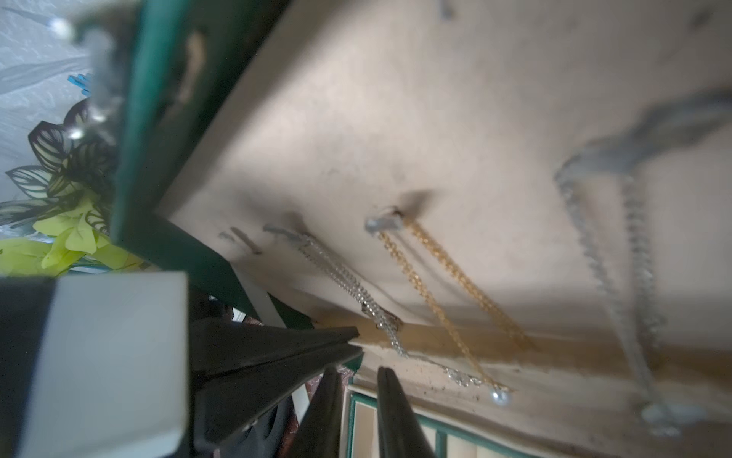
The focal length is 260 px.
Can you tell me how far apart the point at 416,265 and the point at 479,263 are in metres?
0.02

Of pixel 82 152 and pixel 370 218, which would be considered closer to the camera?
pixel 370 218

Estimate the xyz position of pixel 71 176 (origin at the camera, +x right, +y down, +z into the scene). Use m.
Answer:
(-0.320, -0.057, 0.287)

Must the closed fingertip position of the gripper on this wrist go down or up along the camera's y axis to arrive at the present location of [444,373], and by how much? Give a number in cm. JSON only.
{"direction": "down", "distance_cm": 2.4}

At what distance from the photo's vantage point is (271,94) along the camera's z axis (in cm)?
5.4

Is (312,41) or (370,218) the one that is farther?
(370,218)

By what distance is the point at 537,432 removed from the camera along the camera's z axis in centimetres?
11.4

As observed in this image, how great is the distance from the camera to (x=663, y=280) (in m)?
0.05

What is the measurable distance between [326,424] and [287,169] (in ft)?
0.21

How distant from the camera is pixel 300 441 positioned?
63mm

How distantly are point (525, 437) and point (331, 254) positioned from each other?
0.12 metres

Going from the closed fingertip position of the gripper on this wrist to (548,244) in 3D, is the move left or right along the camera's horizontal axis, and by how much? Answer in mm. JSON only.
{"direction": "right", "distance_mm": 42}

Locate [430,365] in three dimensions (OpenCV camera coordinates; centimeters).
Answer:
(4.0, 7.0, 14.4)

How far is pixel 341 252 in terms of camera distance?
0.11 meters

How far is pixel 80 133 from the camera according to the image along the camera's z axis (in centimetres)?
30.0

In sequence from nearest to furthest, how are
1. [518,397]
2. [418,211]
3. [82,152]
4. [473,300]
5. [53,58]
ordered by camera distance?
[418,211], [473,300], [518,397], [82,152], [53,58]

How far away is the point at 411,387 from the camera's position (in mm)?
160

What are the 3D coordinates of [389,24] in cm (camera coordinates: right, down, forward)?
(0.5, -2.9, 3.9)

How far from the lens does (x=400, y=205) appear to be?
66mm

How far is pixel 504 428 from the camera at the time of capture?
0.12 m

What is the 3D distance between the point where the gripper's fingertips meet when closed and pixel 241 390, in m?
0.06

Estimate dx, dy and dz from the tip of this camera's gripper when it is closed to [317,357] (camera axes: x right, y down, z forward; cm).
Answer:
(-2.1, 1.0, 3.7)

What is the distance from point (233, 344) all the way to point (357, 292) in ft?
0.20

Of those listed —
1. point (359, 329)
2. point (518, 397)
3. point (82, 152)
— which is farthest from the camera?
point (82, 152)

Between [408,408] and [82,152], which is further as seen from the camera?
[82,152]

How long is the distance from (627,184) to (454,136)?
1.15 inches

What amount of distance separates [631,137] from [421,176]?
0.107 ft
